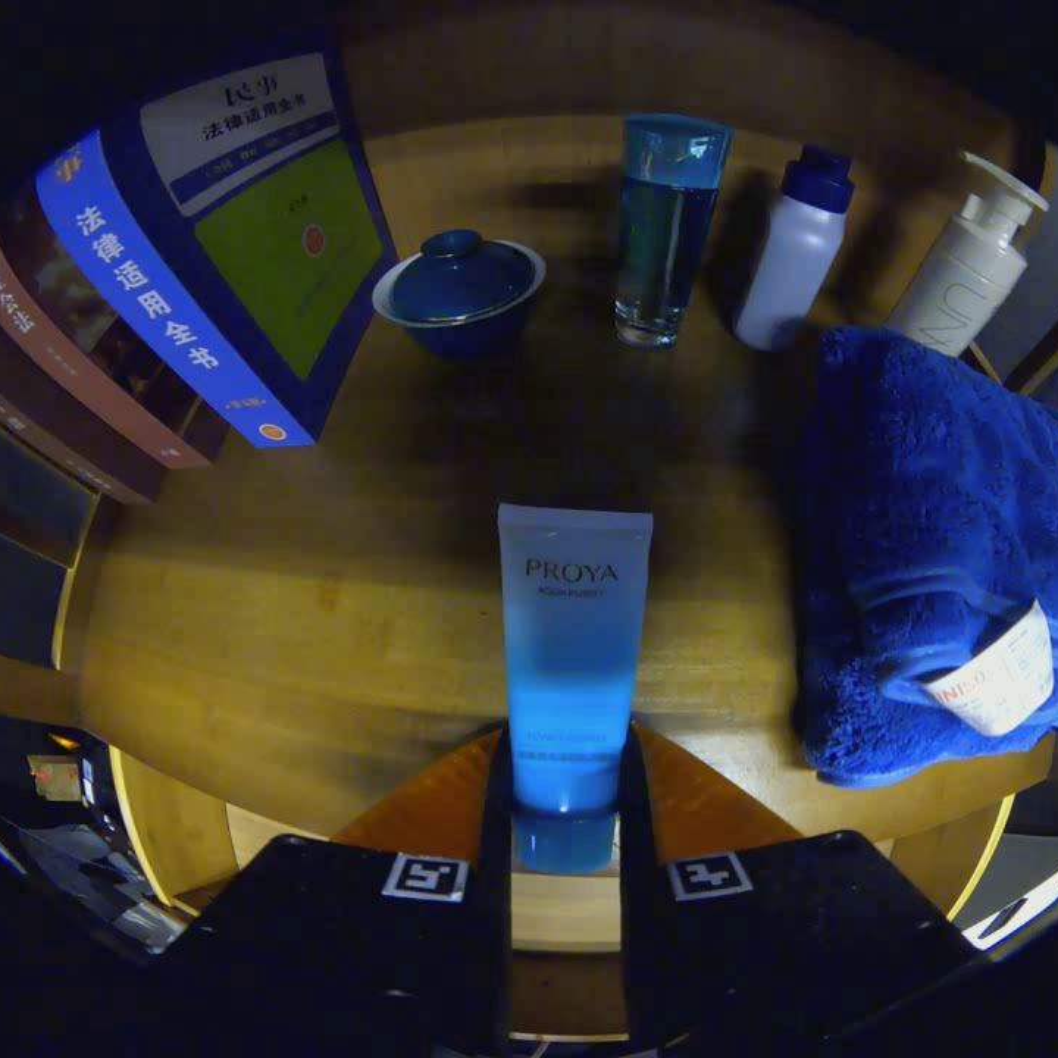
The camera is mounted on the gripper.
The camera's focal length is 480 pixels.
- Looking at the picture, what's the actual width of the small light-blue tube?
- ~0.032 m.
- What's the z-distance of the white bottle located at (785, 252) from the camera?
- ~0.138 m.
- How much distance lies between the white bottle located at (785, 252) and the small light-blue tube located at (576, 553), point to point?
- ~0.158 m.
